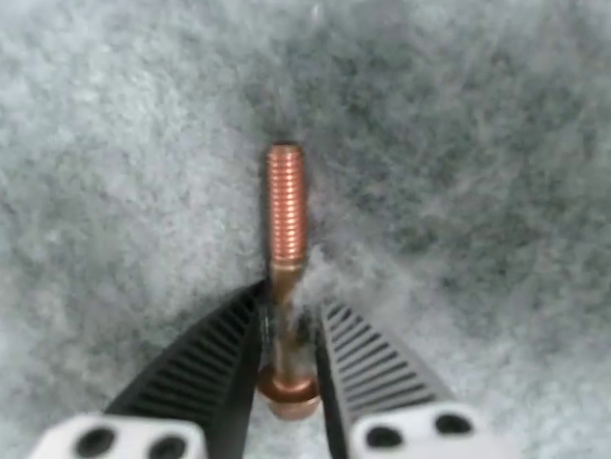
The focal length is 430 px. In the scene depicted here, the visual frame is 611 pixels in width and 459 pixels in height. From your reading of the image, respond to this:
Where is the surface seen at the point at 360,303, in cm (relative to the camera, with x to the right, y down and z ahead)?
(1.6, 2.1, 12.3)

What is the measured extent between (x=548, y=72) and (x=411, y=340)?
0.078 metres

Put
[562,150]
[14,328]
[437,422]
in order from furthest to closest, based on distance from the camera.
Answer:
[14,328], [562,150], [437,422]

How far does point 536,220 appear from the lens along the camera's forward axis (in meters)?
0.110

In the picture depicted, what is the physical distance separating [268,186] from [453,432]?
0.064 m

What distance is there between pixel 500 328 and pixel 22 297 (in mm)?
139

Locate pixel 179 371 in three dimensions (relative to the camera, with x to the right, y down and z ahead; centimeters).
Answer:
(-2.7, 3.0, 9.1)

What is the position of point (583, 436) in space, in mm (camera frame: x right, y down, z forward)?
(94, 70, 146)

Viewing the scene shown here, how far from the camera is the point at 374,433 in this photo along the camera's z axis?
0.246ft

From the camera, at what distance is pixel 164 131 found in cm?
10.3

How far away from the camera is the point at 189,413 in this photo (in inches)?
3.27

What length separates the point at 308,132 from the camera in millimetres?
102

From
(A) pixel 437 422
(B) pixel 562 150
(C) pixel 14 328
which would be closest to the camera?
(A) pixel 437 422

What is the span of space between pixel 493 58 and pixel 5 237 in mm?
130

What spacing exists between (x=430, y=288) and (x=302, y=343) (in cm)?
3.9

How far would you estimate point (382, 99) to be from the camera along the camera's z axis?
9.8cm

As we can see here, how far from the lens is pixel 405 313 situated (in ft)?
0.409

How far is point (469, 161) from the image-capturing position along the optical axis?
104 mm

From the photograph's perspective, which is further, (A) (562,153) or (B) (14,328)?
(B) (14,328)

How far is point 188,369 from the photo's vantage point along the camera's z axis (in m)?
0.093

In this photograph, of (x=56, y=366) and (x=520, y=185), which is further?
(x=56, y=366)

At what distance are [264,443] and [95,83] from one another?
0.125 meters
